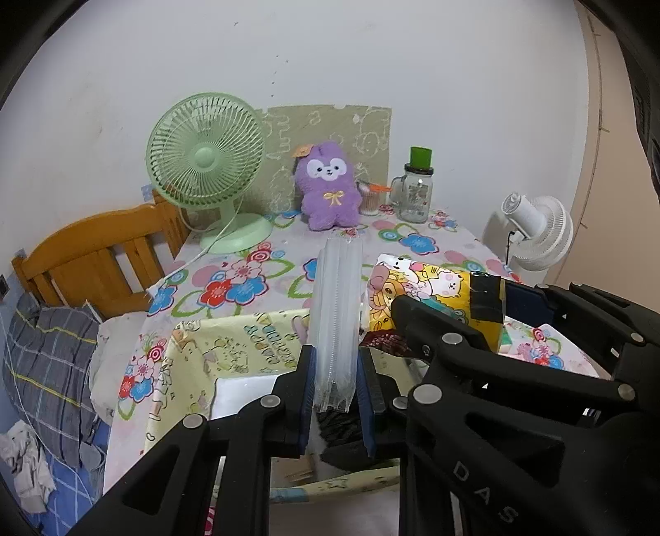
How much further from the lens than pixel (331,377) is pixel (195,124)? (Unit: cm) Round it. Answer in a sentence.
Pixel (195,124) is 19 cm farther back.

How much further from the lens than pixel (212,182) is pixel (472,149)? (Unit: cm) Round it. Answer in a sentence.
Pixel (472,149) is 26 cm farther back.

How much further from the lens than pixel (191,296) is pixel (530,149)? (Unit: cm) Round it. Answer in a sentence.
Pixel (530,149) is 25 cm farther back.

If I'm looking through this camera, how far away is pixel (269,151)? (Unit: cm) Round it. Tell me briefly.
About 56 cm.

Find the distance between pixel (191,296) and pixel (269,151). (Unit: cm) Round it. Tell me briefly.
~40 cm

